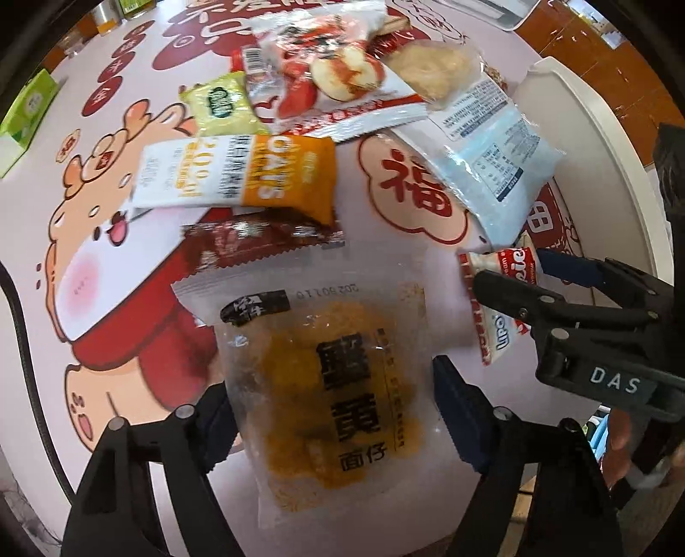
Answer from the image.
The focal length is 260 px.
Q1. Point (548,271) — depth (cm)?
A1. about 14.9 centimeters

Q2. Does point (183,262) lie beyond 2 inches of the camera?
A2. yes

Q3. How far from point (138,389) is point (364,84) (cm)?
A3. about 20.7 centimeters

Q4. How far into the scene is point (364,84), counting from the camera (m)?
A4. about 0.106 meters

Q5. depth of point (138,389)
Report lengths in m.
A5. about 0.109 meters

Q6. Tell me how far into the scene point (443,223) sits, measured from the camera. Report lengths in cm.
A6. about 15.3 centimeters

